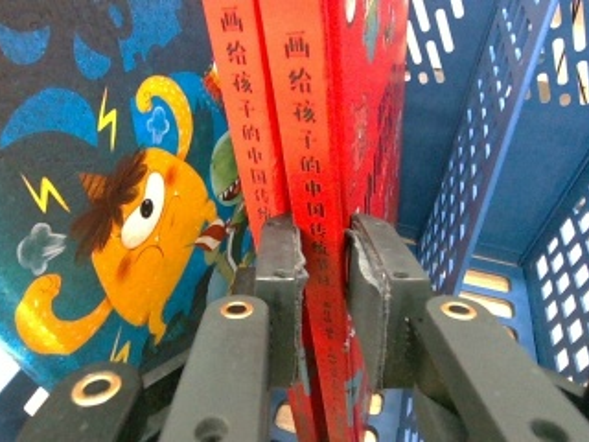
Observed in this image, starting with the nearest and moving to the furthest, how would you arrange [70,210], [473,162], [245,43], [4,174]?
[245,43]
[4,174]
[70,210]
[473,162]

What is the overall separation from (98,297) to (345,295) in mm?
103

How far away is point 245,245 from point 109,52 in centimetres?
15.6

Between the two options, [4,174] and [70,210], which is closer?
[4,174]

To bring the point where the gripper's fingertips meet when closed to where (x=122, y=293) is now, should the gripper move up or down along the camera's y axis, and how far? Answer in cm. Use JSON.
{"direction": "down", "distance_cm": 2.4}

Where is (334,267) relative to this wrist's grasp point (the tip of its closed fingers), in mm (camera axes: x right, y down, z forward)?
(2, 5, -18)

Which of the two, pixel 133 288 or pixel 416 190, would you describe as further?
pixel 416 190

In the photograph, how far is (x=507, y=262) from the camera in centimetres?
31.8

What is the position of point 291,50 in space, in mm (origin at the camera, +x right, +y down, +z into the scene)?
(-1, -30, 70)

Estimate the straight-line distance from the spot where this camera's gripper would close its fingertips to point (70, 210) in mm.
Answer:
87

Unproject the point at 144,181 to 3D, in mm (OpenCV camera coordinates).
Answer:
(-63, -17, 168)

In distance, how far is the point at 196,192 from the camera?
0.21 m

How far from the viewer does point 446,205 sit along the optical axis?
241mm

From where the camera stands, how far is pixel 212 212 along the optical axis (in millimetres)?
225

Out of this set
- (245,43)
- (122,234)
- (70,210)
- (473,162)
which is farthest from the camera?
(473,162)

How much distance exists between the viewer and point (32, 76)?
0.12 metres

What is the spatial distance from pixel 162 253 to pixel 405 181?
0.19 metres

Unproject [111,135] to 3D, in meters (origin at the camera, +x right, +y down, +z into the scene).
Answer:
(-0.068, -0.032, 0.147)

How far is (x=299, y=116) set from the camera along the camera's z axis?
0.08 meters

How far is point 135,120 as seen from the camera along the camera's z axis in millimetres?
158

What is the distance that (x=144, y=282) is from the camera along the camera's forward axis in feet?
0.58

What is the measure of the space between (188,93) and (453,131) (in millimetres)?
174

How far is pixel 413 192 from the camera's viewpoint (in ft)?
1.00

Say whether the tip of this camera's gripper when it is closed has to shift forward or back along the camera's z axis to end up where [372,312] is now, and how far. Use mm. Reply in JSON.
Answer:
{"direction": "back", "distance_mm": 33}

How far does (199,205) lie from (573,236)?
0.23 metres

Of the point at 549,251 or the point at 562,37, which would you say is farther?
the point at 549,251

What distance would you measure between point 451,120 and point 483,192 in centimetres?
11.9
